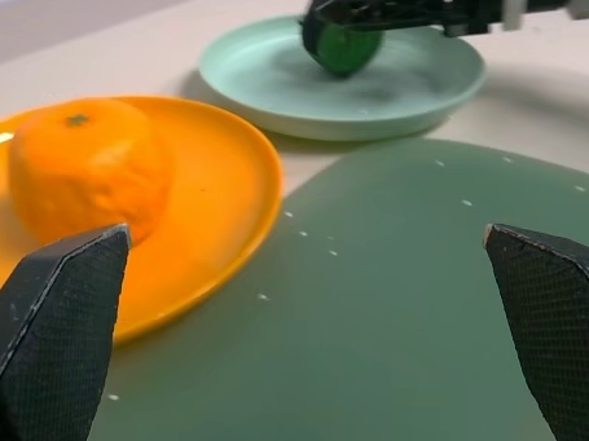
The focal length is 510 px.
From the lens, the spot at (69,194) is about 7.6 inches away.
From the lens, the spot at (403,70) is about 14.8 inches away.
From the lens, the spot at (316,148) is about 11.7 inches away.
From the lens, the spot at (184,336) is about 7.3 inches away.
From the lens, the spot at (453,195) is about 10.1 inches away.
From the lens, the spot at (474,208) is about 9.7 inches away.
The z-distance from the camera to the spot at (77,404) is 2.9 inches.
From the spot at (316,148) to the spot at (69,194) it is 5.8 inches.
